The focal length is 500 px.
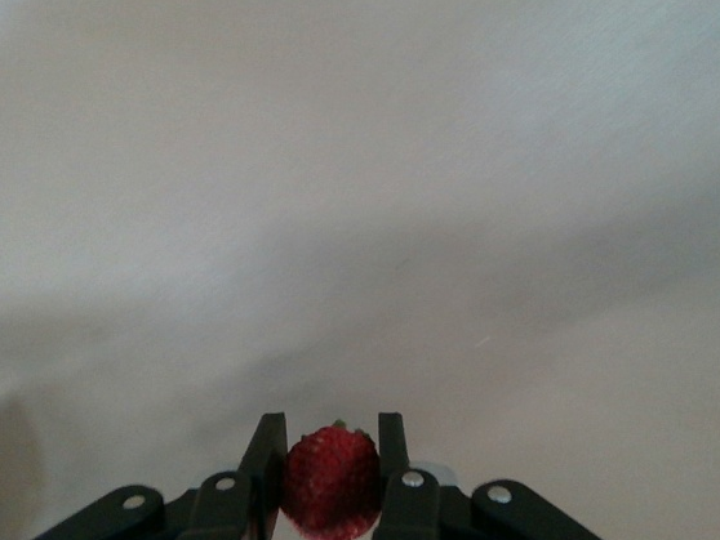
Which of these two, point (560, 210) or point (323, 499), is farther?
point (560, 210)

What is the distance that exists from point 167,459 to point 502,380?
210mm

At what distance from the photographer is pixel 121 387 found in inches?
12.18

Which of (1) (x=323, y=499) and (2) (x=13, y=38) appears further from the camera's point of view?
(2) (x=13, y=38)

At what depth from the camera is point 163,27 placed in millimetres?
261

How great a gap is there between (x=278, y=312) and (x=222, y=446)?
0.094 m

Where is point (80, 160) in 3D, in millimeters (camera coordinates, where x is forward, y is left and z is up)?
(284, 160, 63)

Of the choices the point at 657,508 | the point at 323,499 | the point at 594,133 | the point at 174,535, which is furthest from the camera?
the point at 657,508

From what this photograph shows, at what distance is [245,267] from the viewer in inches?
10.90

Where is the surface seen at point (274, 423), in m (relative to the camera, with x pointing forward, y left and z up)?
(0.151, 0.026, -0.046)

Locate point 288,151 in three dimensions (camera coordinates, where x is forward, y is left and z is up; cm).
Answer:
(26.0, 3.7, 6.2)

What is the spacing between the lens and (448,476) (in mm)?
273

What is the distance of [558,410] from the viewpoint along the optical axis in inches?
10.05

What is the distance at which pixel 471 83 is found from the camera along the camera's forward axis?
23.5cm

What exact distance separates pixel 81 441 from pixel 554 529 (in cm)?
32.1

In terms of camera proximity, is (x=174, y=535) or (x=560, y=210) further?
(x=560, y=210)

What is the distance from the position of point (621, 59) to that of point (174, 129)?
22.5 cm

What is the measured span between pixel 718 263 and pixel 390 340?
0.525 feet

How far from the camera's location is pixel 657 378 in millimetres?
242

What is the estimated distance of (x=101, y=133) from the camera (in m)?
0.278

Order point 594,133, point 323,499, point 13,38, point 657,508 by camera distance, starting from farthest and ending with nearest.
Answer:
point 13,38 > point 657,508 > point 594,133 > point 323,499

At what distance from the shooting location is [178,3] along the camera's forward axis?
0.257m

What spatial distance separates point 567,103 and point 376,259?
4.65 inches
